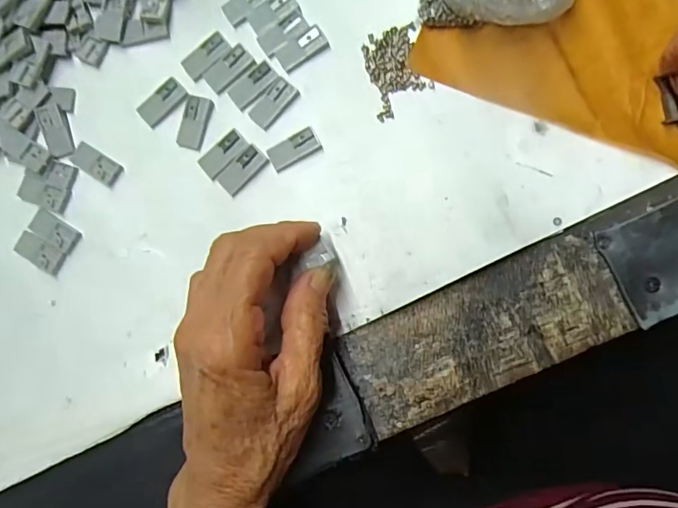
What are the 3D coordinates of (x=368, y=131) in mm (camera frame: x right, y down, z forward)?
(15, -64, 262)

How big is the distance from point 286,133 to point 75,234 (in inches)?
5.03

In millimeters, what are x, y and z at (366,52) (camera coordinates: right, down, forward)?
(15, -108, 269)

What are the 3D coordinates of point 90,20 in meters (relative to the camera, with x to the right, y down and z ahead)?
(-0.139, -0.130, 0.280)

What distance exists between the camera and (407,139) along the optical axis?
0.259m

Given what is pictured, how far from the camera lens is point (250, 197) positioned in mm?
265

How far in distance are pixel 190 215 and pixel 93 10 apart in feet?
0.425

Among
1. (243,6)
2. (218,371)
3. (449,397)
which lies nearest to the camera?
(218,371)

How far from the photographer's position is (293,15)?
272 mm

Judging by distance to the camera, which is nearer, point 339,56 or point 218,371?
point 218,371

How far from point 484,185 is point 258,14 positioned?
15.4 centimetres

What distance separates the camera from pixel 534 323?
0.251 meters

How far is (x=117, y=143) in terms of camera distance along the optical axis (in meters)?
0.276

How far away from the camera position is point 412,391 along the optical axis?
0.827 feet

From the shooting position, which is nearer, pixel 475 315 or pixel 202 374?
pixel 202 374

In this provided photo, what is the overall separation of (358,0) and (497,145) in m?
0.110

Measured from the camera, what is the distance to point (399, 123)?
0.857 ft

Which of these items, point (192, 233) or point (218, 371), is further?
point (192, 233)

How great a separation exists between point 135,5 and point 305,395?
232 mm

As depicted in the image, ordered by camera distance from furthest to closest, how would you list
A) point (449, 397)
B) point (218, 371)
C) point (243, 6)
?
1. point (243, 6)
2. point (449, 397)
3. point (218, 371)

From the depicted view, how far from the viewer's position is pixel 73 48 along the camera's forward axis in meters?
0.278

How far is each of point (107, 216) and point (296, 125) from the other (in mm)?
114

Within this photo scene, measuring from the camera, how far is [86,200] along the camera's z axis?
0.896ft
